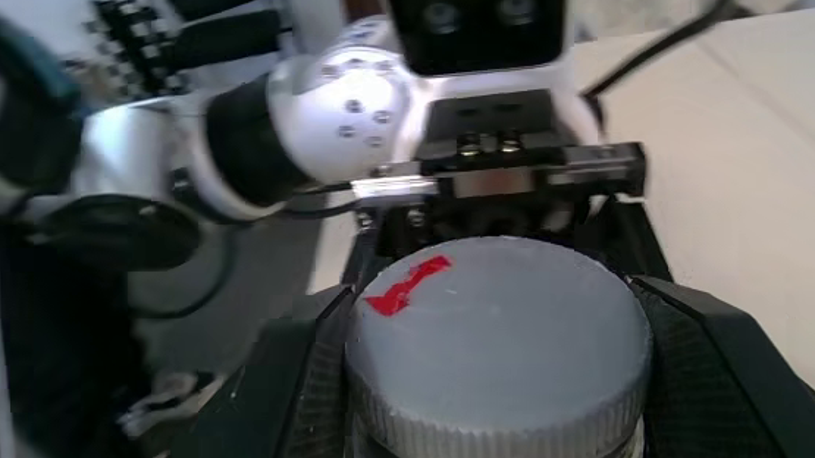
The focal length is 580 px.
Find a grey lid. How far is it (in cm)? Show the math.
Location: (507, 373)
Endpoints: (347, 359), (648, 359)
Apparent size = 648 − 347 = 301 px
Physical size ≈ 4.3 cm
Distance = focal length × physical size ÷ apparent size = 580 × 4.3 ÷ 301 = 8.3 cm
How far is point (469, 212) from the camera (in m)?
0.147
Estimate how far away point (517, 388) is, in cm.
7.8
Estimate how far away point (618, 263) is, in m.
0.142
